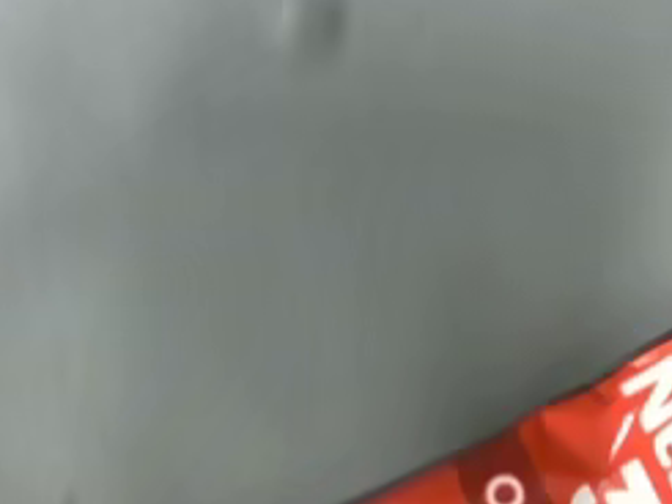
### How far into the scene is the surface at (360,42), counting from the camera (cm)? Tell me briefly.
The surface at (360,42) is at a depth of 7.5 cm.

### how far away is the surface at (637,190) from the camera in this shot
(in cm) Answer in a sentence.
Seen from the camera, the surface at (637,190) lies at a depth of 7.6 cm.

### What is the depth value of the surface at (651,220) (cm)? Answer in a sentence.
Looking through the camera, the surface at (651,220) is about 7.7 cm away.

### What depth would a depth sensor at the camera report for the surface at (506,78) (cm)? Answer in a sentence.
From the lens, the surface at (506,78) is about 7.4 cm away.

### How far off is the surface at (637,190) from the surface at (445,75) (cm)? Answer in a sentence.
As the crow flies, the surface at (445,75) to the surface at (637,190) is 1.9 cm.

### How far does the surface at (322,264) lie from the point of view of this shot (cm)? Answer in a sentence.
The distance from the camera to the surface at (322,264) is 7.9 cm.

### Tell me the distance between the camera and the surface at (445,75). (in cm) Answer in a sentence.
In this image, the depth of the surface at (445,75) is roughly 7.5 cm.

